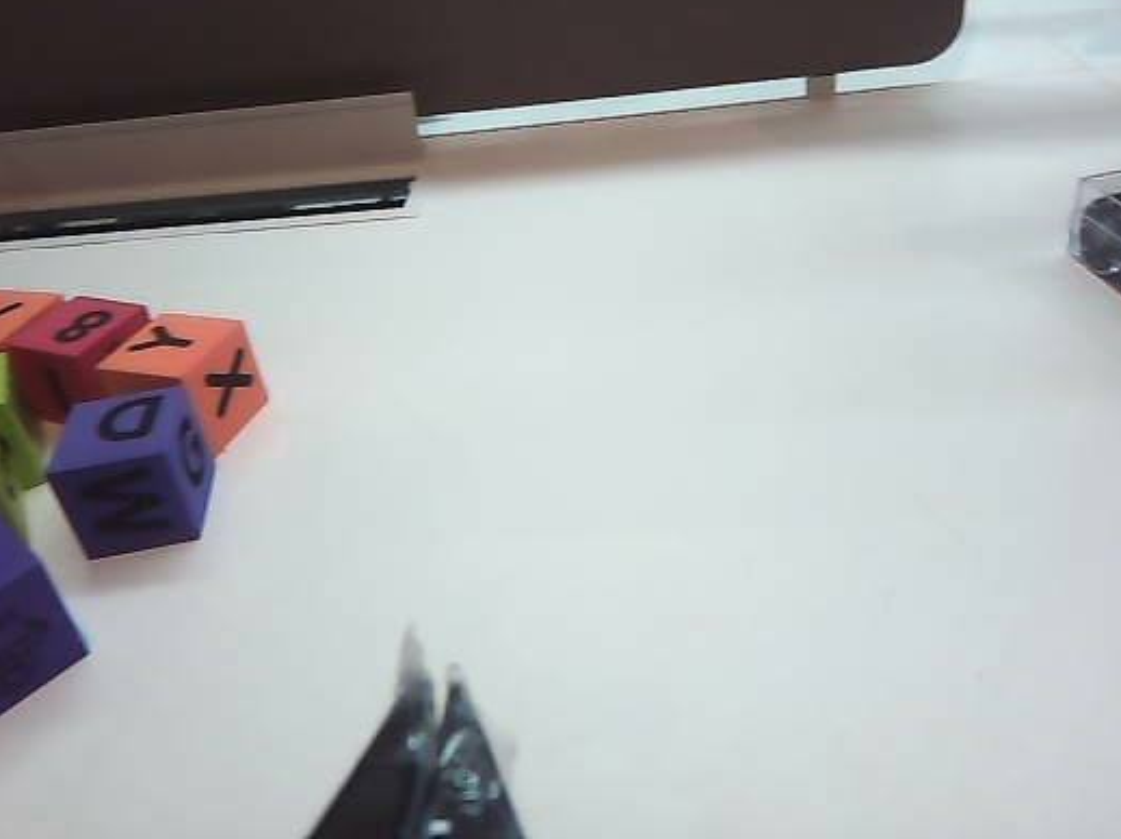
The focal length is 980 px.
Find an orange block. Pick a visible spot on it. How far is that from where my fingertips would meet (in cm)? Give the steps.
Where the fingertips would meet: at (435, 699), depth ≈ 9.6 cm
Orange block: at (204, 353), depth ≈ 47.1 cm
Ahead = object depth - fingertip depth = 47.1 - 9.6 = 37.5 cm
Right of the fingertips ≈ -14.6 cm
Down from the fingertips ≈ -2.0 cm
Total distance = sqrt(ahead^2 + right^2 + down^2) = sqrt(37.5^2 + (-14.6)^2 + (-2.0)^2) = 40.3 cm
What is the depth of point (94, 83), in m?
0.807
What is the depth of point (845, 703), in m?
0.324
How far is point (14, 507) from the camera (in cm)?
44.4
